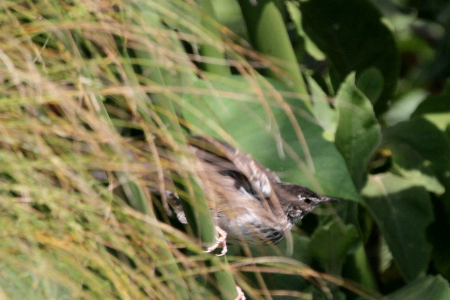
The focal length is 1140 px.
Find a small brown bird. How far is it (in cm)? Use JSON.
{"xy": [240, 198], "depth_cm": 54.0}
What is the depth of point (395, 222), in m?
0.63
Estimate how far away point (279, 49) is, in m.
0.63
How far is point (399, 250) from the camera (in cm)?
62.8
